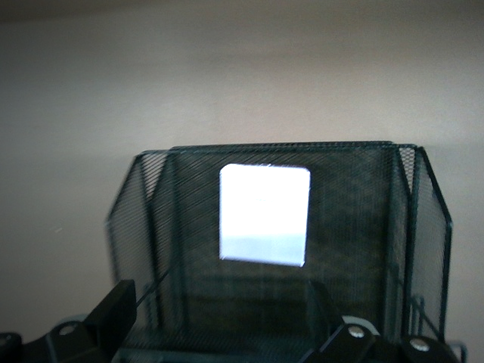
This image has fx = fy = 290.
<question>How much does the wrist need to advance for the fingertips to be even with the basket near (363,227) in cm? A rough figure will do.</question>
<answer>16 cm</answer>
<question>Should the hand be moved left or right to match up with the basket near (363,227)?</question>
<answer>right</answer>
